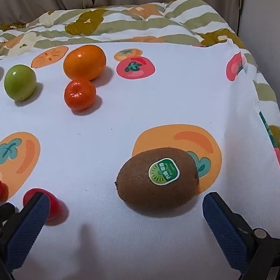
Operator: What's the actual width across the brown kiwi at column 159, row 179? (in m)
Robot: 0.062 metres
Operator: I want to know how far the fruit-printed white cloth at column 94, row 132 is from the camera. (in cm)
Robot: 20.0 centimetres
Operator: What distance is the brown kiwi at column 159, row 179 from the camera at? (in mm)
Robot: 122 millimetres
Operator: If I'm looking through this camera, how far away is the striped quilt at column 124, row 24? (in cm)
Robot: 69.5 centimetres
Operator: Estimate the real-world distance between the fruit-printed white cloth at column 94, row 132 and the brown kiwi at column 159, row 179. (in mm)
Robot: 103 millimetres
